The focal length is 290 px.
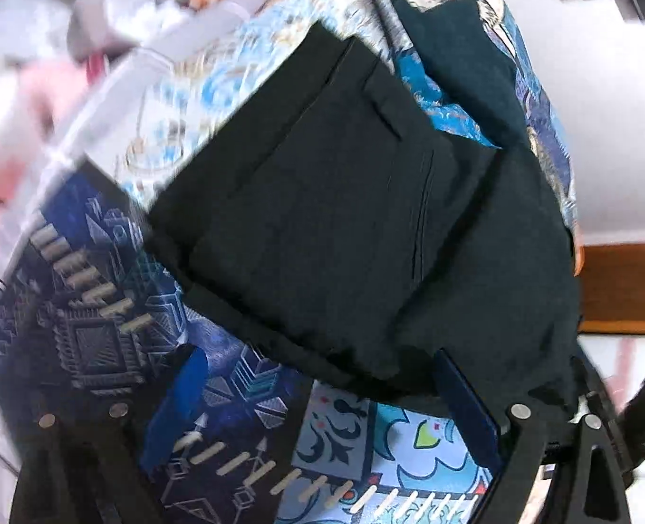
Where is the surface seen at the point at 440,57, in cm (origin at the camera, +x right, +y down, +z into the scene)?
(13.3, -23.1, 25.0)

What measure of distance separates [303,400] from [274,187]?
0.08 meters

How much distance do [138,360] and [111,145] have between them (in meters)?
0.09

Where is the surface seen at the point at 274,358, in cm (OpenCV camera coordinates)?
(-1.9, 3.8, 11.0)

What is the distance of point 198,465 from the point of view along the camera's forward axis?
0.08m

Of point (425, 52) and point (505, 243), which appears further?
point (425, 52)

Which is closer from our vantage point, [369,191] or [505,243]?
[369,191]

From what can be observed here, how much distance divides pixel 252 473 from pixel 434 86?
0.36m

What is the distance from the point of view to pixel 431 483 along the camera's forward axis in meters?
0.09

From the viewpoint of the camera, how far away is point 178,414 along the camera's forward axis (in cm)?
7.2

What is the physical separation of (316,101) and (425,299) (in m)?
0.11

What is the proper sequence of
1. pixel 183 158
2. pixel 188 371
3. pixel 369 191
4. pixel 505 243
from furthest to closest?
pixel 505 243, pixel 369 191, pixel 183 158, pixel 188 371

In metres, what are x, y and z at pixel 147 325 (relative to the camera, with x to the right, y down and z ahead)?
(-0.067, 0.024, 0.096)

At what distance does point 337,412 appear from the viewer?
105mm

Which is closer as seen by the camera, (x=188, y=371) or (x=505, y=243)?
(x=188, y=371)

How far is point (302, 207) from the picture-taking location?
0.12 metres

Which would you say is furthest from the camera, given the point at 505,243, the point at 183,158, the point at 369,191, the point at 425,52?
the point at 425,52

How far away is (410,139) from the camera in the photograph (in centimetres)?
16.1

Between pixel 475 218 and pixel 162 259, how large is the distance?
173 millimetres

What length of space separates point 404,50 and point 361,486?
325 mm

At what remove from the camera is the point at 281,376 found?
0.11 m

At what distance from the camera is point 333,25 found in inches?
7.00

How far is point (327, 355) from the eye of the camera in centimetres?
11.2
